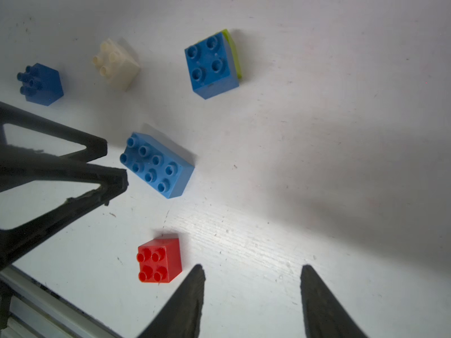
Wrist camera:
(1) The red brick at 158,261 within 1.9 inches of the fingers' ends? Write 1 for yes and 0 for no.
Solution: 0
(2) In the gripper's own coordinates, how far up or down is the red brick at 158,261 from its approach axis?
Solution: 2.2 inches down
